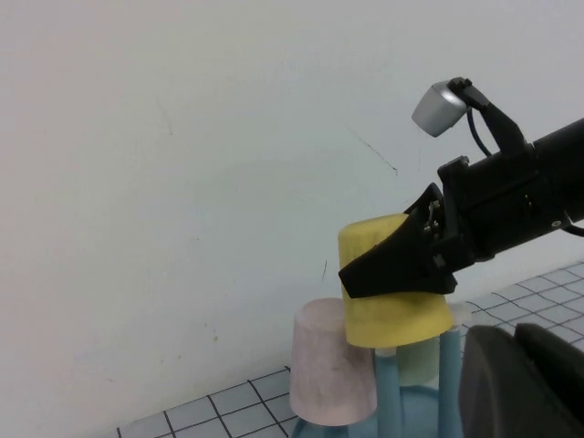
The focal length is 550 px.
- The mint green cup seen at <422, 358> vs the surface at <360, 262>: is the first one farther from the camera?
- Yes.
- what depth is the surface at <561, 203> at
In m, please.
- 0.327 meters.
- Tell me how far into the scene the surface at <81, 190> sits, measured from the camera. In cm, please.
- 48.4 centimeters.
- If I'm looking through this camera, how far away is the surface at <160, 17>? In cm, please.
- 48.4 centimeters.
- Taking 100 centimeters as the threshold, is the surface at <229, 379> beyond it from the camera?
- No.
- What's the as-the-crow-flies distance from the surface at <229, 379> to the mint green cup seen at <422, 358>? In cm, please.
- 23.7 centimeters.
